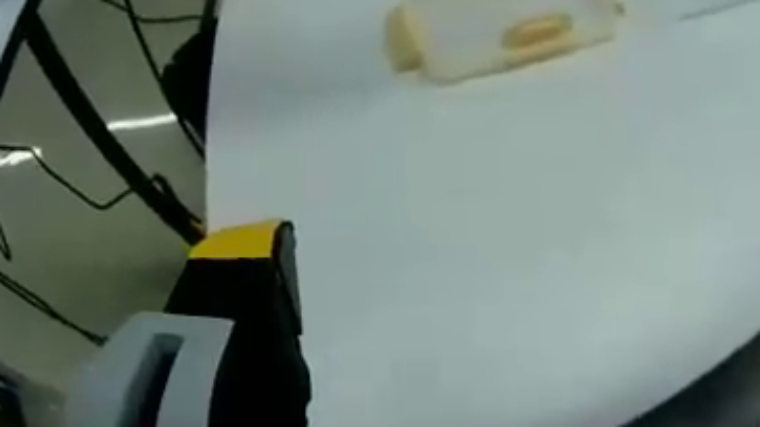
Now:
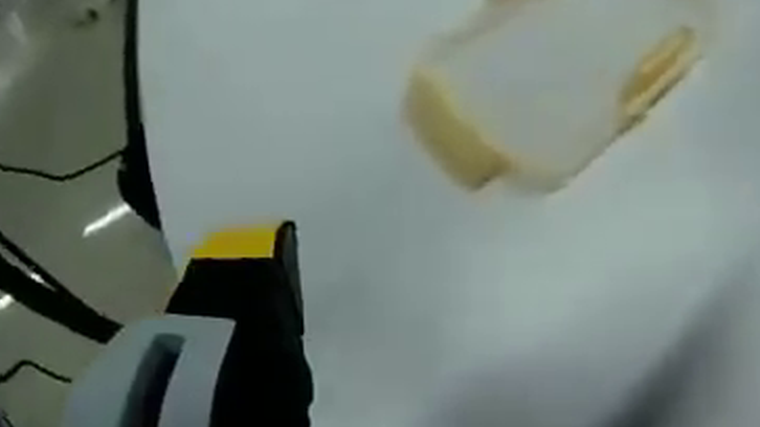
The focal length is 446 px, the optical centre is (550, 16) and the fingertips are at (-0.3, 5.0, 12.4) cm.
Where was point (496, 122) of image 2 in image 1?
[428, 42]
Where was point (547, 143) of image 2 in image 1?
[452, 61]
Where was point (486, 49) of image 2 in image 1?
[447, 3]
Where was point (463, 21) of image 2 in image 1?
out of view
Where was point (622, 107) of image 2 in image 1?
[503, 51]
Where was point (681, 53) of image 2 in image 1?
[562, 33]
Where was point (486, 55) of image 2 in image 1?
[445, 7]
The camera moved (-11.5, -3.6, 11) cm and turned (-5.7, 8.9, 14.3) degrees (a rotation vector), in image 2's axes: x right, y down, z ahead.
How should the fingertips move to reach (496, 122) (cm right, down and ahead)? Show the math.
In image 1: (428, 42)
Lens distortion: small
With the camera's turn undone = (428, 42) rotated by (5.7, -8.9, -14.3) degrees = (356, 38)
Shift in x = 356 - 496 = -140 px
Pixels from centre = 356 - 550 = -194 px
Depth = (focal length * move right - pixels from centre * move ahead) / shift = (446 * (-11.5) - (-194) * 11) / (-140) = (-5129 - (-2134)) / (-140) = -2995 / (-140) = 21.4 cm
Right of the camera = (x - centre x) * depth / focal length = (496 - 550) * 21.4 / 446 = -2.6 cm
Down from the camera = (y - centre y) * depth / focal length = (122 - 16) * 21.4 / 446 = 5.1 cm
Offset = (right, down, depth) - fingertips = (-2.6, 5.1, 21.4) - (-0.3, 5.0, 12.4) = (-2.3, 0.1, 9.0) cm
Between the fingers? no
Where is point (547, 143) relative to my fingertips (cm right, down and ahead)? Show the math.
In image 1: (452, 61)
Lens distortion: small
With the camera's turn undone = (452, 61) rotated by (5.7, -8.9, -14.3) degrees = (387, 50)
Shift in x = 387 - 547 = -160 px
Pixels from centre = 387 - 550 = -163 px
Depth = (focal length * move right - pixels from centre * move ahead) / shift = (446 * (-11.5) - (-163) * 11) / (-160) = (-5129 - (-1793)) / (-160) = -3336 / (-160) = 20.9 cm
Right of the camera ≈ -0.1 cm
Down from the camera ≈ 6.1 cm
Offset = (right, down, depth) - fingertips = (-0.1, 6.1, 20.9) - (-0.3, 5.0, 12.4) = (0.2, 1.1, 8.5) cm
Between the fingers? no
